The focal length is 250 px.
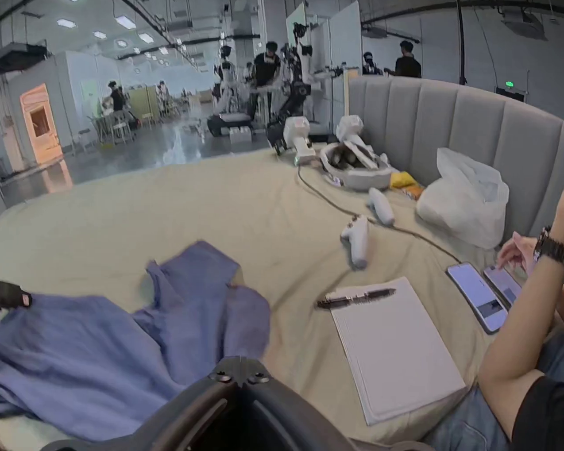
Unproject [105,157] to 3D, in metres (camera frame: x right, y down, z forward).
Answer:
(-3.166, -1.343, 3.732)

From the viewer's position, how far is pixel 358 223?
20.05 inches

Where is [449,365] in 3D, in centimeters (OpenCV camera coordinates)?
(24.2, 18.3, 26.6)

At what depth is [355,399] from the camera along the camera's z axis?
0.242 m

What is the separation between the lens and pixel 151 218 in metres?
0.606

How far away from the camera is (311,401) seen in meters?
0.242

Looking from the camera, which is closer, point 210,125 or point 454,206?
point 454,206

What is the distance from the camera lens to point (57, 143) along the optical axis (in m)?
4.647

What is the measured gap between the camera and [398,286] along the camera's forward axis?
403 mm

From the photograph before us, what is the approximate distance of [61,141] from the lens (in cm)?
466.1

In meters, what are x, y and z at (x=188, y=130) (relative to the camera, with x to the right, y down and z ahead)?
(-1.874, -2.029, 4.781)

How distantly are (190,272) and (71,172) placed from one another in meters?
4.542

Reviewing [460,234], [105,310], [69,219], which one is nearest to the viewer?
[105,310]

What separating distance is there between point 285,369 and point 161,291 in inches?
9.36

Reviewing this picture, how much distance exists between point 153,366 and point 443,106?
902 millimetres

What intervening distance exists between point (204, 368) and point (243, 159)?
0.894 meters

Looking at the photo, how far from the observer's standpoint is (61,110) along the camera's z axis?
4.351 meters

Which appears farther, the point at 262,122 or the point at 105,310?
the point at 262,122

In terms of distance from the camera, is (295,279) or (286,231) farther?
(286,231)

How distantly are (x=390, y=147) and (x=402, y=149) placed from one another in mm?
70

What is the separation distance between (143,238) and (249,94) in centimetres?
396.1

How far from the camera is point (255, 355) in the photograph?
11.43 inches

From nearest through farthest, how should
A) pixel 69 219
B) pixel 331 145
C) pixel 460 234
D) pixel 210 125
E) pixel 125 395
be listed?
pixel 125 395
pixel 460 234
pixel 69 219
pixel 331 145
pixel 210 125
